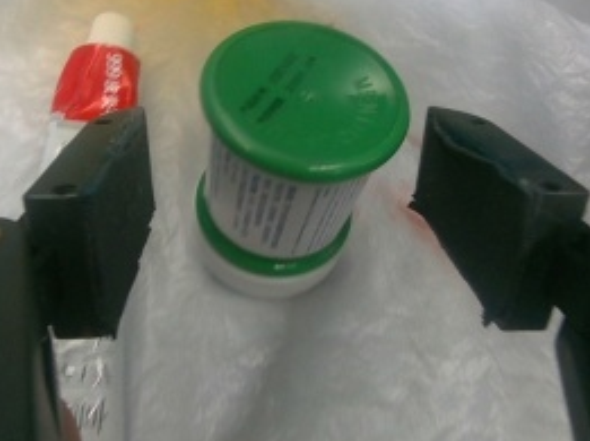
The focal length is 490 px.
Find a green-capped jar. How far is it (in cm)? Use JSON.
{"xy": [295, 145], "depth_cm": 8.4}
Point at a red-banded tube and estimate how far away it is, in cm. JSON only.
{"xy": [96, 89], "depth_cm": 13.3}
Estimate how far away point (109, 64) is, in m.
0.137
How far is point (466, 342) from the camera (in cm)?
12.4
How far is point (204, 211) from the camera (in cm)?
11.6
